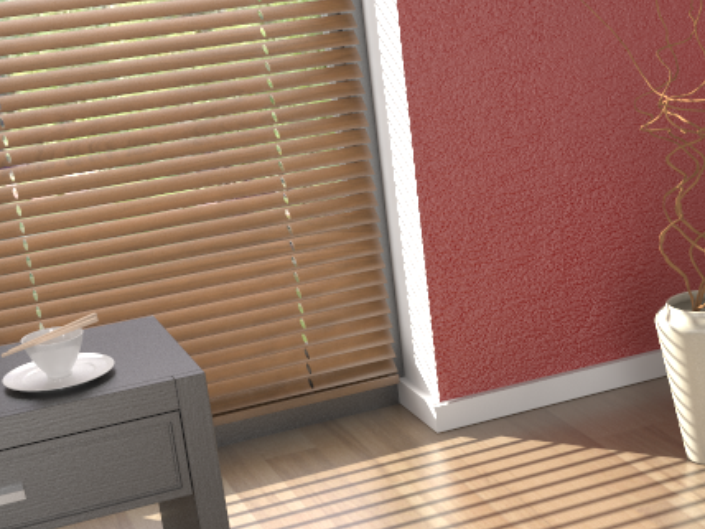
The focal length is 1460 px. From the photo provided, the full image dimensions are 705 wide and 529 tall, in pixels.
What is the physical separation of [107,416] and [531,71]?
1232mm

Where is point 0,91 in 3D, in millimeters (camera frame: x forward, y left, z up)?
(2906, 669, 329)

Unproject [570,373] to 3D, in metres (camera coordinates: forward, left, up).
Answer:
(3.24, -0.49, -0.24)

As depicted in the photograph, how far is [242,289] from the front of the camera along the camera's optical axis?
124 inches

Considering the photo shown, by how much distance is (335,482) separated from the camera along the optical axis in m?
2.97

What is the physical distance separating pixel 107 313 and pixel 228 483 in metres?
0.43

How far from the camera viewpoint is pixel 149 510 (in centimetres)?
295

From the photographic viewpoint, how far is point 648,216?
3.25 m

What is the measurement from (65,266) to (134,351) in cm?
54

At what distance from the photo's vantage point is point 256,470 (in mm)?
3084

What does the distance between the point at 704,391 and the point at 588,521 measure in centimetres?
35

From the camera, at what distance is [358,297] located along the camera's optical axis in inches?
128

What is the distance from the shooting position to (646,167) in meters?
3.22

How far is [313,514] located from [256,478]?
251mm

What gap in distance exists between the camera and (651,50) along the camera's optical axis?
316cm

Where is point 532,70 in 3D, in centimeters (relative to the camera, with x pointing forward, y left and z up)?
(308, -38, 41)

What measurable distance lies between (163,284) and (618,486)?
1038 mm

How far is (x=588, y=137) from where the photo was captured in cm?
316
